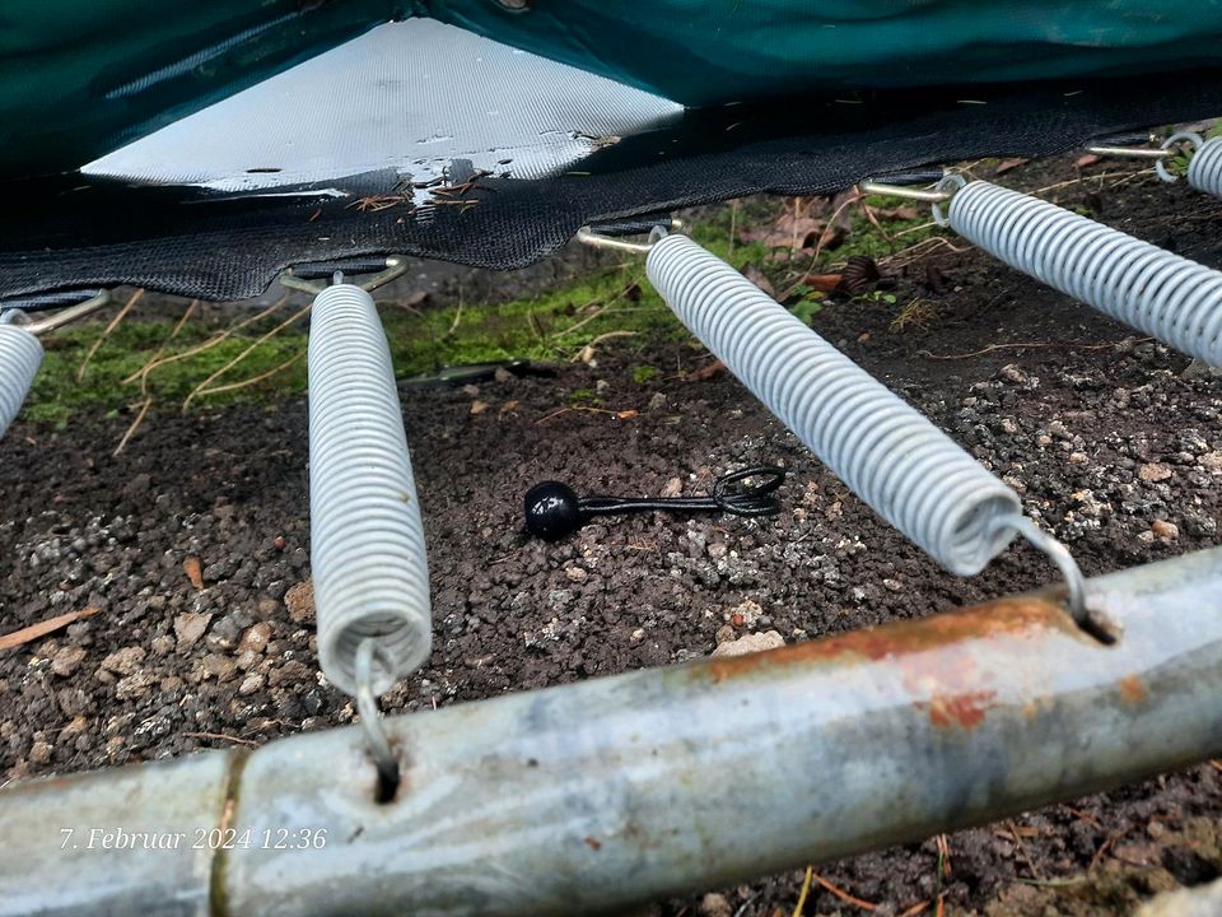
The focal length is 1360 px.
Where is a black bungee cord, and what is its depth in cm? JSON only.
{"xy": [578, 511], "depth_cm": 48.3}
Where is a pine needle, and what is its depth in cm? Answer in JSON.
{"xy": [206, 343], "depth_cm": 70.6}
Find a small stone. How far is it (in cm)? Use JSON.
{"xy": [751, 643], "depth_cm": 42.0}
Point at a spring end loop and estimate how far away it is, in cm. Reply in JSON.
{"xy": [374, 722], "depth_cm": 28.4}
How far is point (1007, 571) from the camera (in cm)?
43.1
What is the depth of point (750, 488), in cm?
49.3
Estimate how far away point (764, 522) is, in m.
0.474
